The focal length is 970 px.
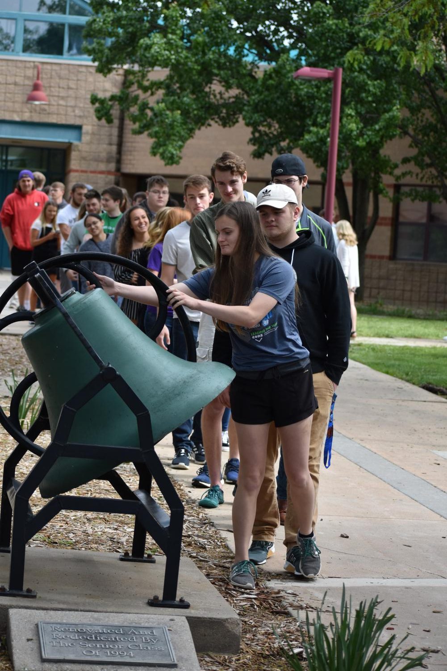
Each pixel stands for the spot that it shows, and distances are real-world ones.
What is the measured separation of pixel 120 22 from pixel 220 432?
64.6ft

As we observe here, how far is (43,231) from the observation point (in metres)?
13.8

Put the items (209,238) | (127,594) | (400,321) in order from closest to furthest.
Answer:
(127,594), (209,238), (400,321)

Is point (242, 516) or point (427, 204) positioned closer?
point (242, 516)

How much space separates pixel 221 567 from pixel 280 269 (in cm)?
146

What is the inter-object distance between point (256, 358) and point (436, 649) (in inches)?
54.9

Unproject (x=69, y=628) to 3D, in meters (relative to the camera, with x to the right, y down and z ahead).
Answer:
(-0.53, 1.00, 3.33)

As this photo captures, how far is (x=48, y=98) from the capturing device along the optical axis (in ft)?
92.1

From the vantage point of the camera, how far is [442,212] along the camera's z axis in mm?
27969

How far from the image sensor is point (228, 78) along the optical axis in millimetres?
23422

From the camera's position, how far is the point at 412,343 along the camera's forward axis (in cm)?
1652

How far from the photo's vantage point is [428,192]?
83.0 ft

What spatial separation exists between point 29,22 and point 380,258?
12.2 meters

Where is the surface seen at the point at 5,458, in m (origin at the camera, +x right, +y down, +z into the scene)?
(-1.44, 0.82, 6.42)

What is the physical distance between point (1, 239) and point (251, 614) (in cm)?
2708

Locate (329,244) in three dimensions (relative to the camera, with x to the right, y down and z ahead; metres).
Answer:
(0.57, -0.49, 5.24)

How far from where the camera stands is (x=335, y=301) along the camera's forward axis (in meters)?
4.68

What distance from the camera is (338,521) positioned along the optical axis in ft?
18.1

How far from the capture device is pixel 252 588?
14.0 ft

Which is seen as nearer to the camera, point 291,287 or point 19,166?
point 291,287

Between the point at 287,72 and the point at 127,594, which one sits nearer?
the point at 127,594

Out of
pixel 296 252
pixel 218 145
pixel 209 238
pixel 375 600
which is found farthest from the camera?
pixel 218 145

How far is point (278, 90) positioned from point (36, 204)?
9626 millimetres
